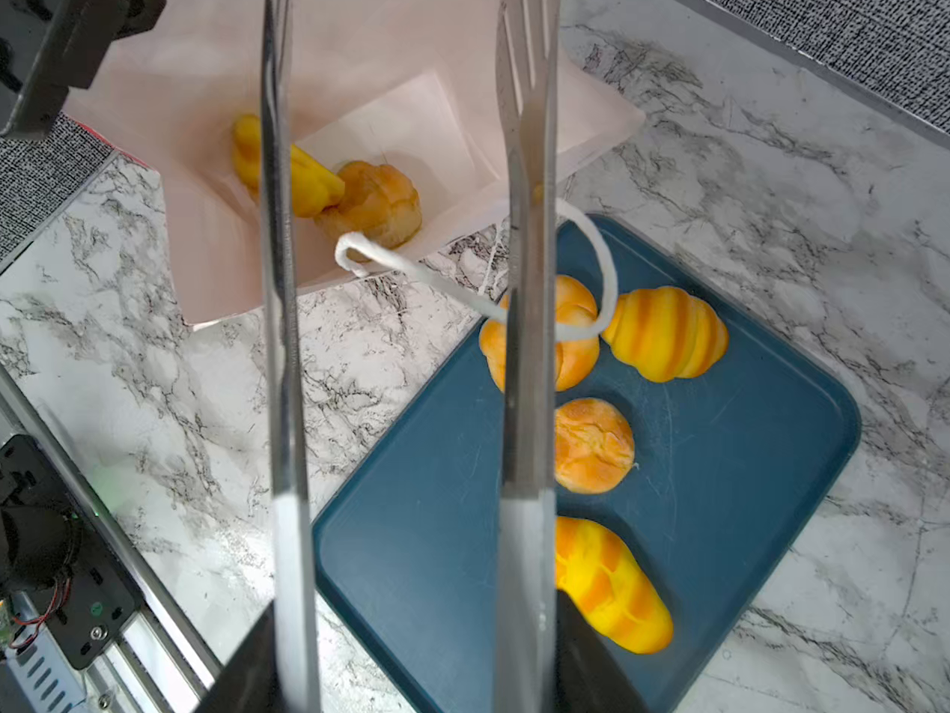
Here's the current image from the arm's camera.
If a wiper moved rightward across the whole photo, which would it pass later, the striped croissant @ 666,333 or the twisted knot roll @ 376,206?
The striped croissant.
Sliding the striped croissant @ 666,333 away from the twisted knot roll @ 376,206? Push it left or right, as the camera sees it?
Right.
